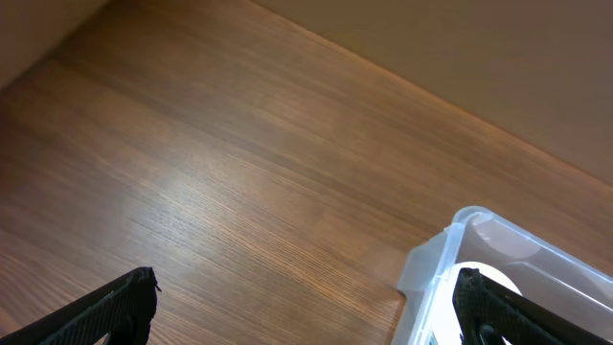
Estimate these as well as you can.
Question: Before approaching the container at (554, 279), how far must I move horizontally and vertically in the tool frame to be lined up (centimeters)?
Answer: right: 26.7 centimeters, down: 17.7 centimeters

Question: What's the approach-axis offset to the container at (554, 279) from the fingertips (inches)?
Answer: 7.0 inches

